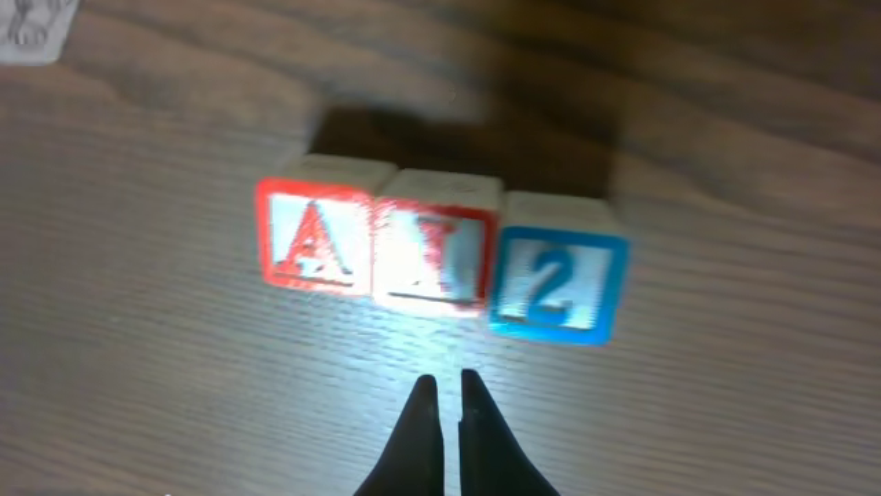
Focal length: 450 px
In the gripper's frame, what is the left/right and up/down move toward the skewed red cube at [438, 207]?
0.1 cm to the right, then 3.6 cm up
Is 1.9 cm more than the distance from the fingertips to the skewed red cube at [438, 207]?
no
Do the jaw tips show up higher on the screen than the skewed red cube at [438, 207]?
no
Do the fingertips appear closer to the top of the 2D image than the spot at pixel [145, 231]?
no
